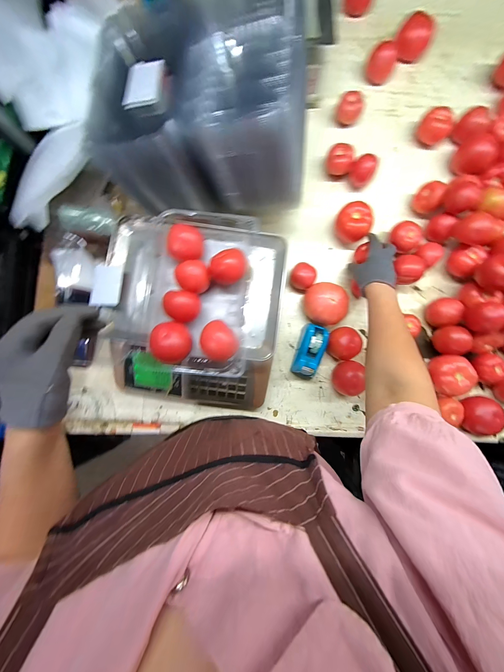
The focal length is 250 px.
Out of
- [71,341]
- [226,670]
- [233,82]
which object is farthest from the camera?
[233,82]

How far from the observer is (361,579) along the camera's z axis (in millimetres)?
147

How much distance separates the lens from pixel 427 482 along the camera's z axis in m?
0.19

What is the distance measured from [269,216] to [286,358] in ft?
1.10

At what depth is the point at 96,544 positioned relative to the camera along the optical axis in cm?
18.1

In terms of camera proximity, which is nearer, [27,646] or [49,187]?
[27,646]

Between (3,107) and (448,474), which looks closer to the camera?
(448,474)

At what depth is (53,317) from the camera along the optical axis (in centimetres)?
23.9

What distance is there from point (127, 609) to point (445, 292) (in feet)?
2.44

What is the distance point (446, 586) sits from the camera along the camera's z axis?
0.13 metres

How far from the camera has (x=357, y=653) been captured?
11.5 centimetres

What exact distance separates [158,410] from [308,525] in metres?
0.45

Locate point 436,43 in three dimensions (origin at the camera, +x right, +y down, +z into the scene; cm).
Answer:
(49.4, -78.3, 65.8)

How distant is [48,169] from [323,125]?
619 mm

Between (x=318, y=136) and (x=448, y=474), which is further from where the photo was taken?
(x=318, y=136)

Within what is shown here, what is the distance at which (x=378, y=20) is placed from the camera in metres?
0.64

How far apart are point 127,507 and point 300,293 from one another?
0.50 metres

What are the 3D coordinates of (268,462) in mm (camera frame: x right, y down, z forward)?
(15, 114, 222)

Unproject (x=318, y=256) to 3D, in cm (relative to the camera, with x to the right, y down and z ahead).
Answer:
(16.1, -19.2, 59.3)

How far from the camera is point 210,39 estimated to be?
420 mm

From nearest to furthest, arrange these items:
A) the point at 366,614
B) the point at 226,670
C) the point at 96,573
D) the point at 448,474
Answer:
the point at 226,670, the point at 366,614, the point at 96,573, the point at 448,474

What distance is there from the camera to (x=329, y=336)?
0.53 meters

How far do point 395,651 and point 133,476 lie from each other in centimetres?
26.8
